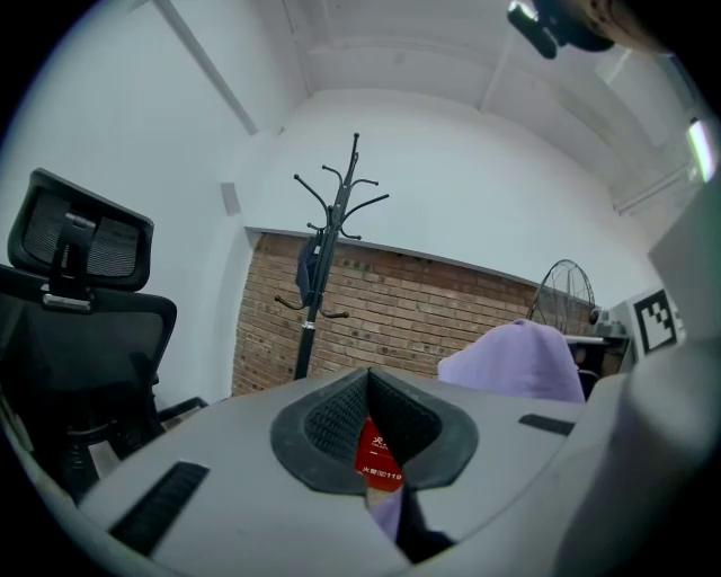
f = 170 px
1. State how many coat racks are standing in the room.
There is one coat rack.
2. need distance the coat rack seen at (328, 253) to the spot at (414, 237)
(in cm) Roughly is fine. Reply in plain English.
Straight line: 50 centimetres.
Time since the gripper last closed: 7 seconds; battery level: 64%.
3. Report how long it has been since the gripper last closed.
It has been 7 seconds since the gripper last closed.
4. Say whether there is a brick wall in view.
Yes, there is.
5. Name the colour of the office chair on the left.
The office chair is black.
